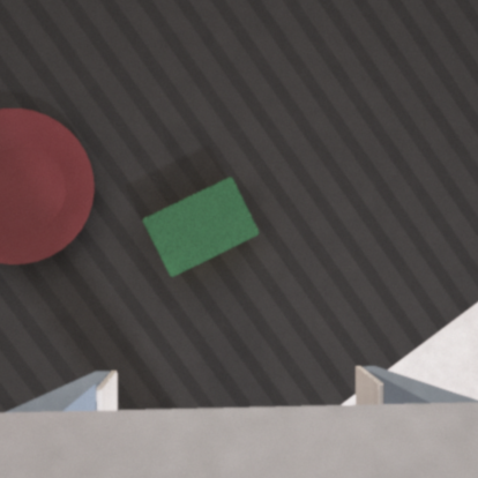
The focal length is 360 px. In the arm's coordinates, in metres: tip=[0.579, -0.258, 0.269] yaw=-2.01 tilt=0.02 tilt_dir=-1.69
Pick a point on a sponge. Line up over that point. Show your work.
Sponge: pixel (200, 226)
Spot straight below the gripper: (214, 299)
Error right in the image: about -0.017 m
Error up in the image: about 0.086 m
Image right, in the arm's axes = (cos(yaw), sin(yaw)) = (cos(-2.01), sin(-2.01)) = (-0.425, -0.905)
Image up, in the arm's axes = (-sin(yaw), cos(yaw)) = (0.905, -0.425)
Move = error right * image right + error up * image up = -0.017 * (-0.425, -0.905) + 0.086 * (0.905, -0.425) = (0.085, -0.021) m
New position = tip + move = (0.579, -0.258) + (0.085, -0.021) = (0.664, -0.279) m
Distance to move = sqrt(0.085^2 + (-0.021)^2) = 0.088 m
Lined up already (within 0.02 m)? 0.088 >= 0.02, so no
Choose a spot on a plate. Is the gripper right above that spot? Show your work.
Plate: pixel (13, 186)
Spot straight below the gripper: (214, 299)
Error right in the image: about -0.237 m
Error up in the image: about 0.137 m
Image right, in the arm's axes = (cos(yaw), sin(yaw)) = (cos(-2.01), sin(-2.01)) = (-0.425, -0.905)
Image up, in the arm's axes = (-sin(yaw), cos(yaw)) = (0.905, -0.425)
Move = error right * image right + error up * image up = -0.237 * (-0.425, -0.905) + 0.137 * (0.905, -0.425) = (0.225, 0.156) m
New position = tip + move = (0.579, -0.258) + (0.225, 0.156) = (0.804, -0.102) m
Distance to move = sqrt(0.225^2 + 0.156^2) = 0.274 m
Lined up (within 0.02 m)? 0.274 >= 0.02, so no
